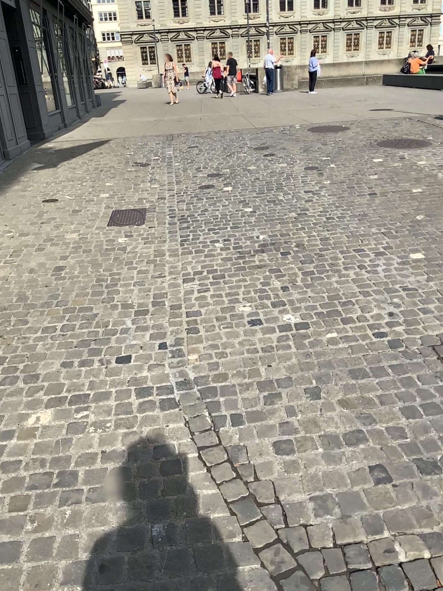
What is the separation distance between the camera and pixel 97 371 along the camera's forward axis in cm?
271

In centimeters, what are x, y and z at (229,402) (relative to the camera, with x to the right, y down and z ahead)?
(4, 52, 244)

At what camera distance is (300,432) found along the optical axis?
7.25 feet

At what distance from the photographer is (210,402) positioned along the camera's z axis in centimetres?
245

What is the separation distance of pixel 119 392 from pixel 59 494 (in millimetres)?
660

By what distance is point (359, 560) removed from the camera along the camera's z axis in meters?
1.66

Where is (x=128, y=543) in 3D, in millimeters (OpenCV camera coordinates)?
(-321, 855, 1743)

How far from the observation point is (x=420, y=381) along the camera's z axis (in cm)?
245

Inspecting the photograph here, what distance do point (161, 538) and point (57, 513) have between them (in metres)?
0.42

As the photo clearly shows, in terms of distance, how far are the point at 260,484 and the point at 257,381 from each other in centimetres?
67

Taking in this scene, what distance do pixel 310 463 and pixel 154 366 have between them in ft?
3.42

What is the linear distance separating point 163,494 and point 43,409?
835mm

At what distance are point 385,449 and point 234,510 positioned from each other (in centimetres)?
68

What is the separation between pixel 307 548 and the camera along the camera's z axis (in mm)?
1708

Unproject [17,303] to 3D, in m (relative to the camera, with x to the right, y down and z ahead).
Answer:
(-1.41, 0.05, 3.46)

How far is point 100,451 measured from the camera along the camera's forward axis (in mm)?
2160

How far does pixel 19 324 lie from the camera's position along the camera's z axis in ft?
10.5

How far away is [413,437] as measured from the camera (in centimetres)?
212
